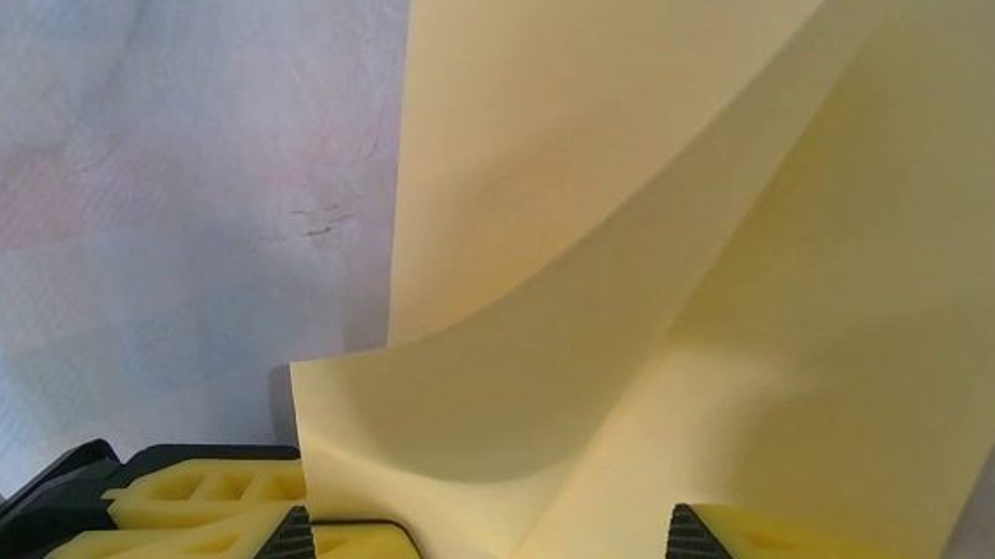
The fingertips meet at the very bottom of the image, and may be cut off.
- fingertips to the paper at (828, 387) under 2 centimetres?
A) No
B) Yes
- A
